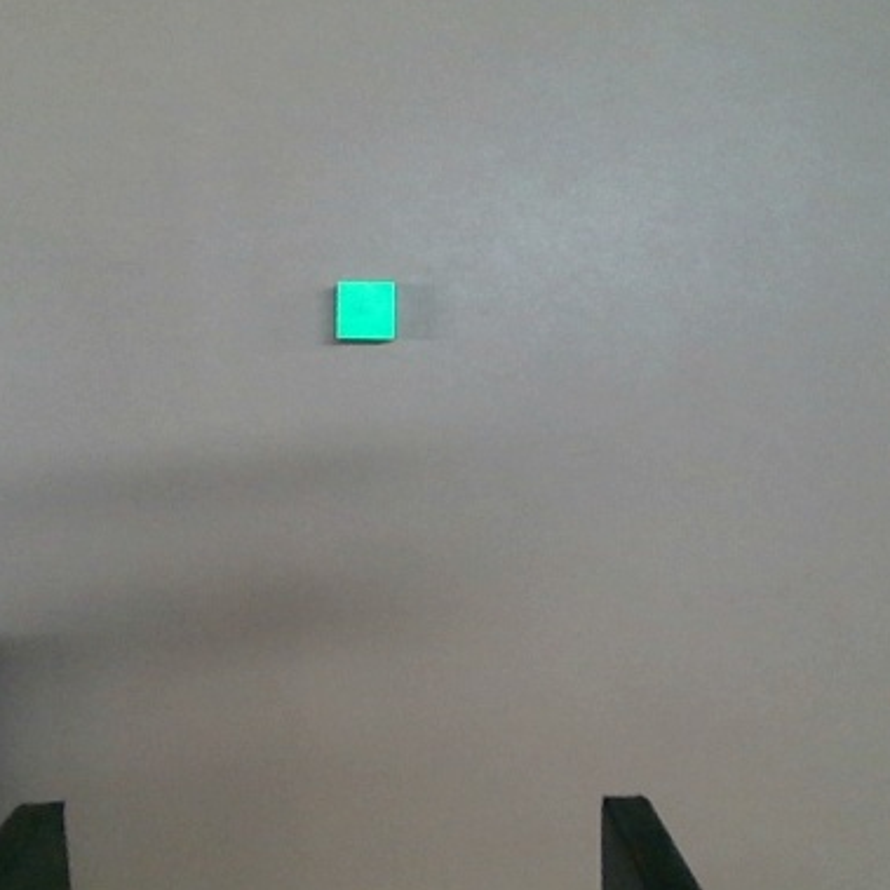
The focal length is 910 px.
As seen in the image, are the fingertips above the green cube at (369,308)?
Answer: no
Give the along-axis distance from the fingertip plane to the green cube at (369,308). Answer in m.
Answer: 0.414 m
